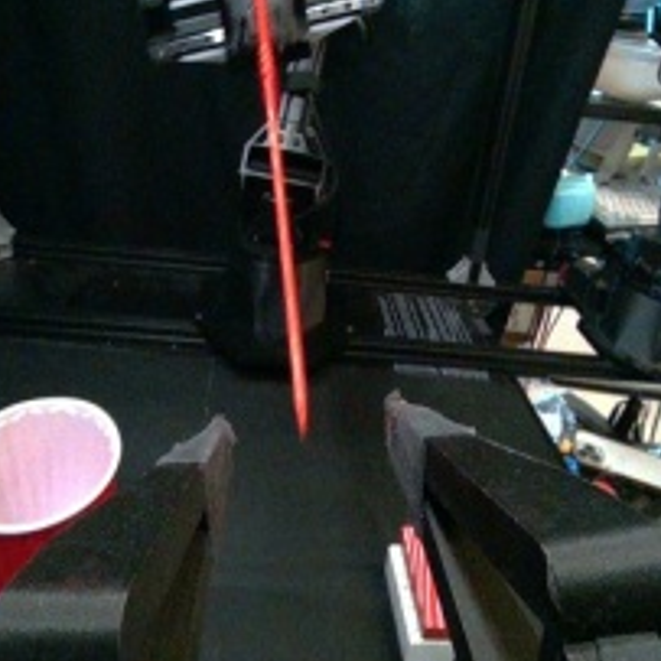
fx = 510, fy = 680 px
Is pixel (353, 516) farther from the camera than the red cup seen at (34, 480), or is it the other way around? pixel (353, 516)
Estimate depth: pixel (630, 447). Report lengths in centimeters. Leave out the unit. 73.8
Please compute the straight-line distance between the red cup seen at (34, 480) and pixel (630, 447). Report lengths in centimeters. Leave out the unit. 74.6
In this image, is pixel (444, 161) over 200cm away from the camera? no
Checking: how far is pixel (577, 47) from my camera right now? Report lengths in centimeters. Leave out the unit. 63.2
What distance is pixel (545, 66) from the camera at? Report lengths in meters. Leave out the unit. 0.656
